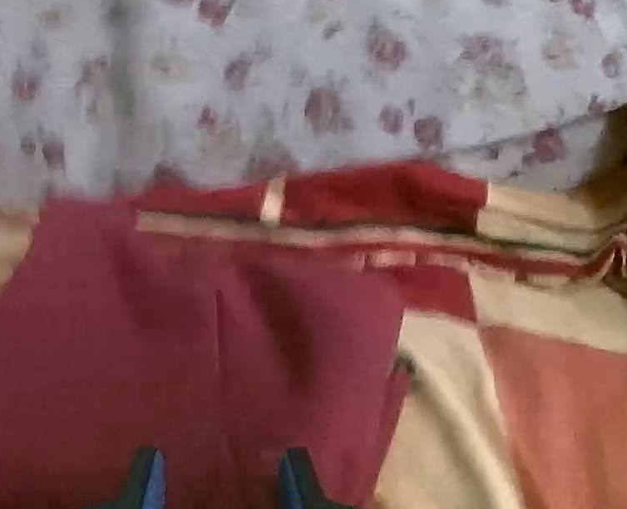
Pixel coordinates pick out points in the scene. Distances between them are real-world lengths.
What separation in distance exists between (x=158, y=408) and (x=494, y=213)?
0.246 meters

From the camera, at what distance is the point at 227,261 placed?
0.206 meters

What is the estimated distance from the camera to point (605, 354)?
0.254 metres

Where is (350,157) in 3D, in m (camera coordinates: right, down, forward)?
(0.025, -0.062, 0.326)

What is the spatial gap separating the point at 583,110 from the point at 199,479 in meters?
0.323

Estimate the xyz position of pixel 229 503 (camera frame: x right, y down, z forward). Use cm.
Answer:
(-2.1, 6.6, 12.4)

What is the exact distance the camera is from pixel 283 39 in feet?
1.036

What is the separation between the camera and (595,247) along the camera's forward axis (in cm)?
30.4

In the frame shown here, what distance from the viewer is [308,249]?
12.34 inches

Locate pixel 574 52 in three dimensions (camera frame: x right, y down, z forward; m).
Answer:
(0.184, -0.143, 0.304)

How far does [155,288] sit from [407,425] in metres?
0.125

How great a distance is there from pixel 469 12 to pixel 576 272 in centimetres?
18.0

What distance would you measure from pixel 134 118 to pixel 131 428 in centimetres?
24.5

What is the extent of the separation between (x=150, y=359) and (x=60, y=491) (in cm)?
5.5

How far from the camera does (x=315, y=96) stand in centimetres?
32.1

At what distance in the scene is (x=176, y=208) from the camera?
1.079 feet

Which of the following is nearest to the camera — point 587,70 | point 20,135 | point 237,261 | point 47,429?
point 47,429

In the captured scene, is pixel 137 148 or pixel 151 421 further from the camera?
pixel 137 148

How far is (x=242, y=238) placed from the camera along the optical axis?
1.047 ft

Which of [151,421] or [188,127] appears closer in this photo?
[151,421]

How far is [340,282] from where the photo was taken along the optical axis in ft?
0.657

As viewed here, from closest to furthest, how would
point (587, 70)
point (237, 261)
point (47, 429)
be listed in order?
point (47, 429) < point (237, 261) < point (587, 70)

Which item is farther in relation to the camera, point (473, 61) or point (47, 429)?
point (473, 61)
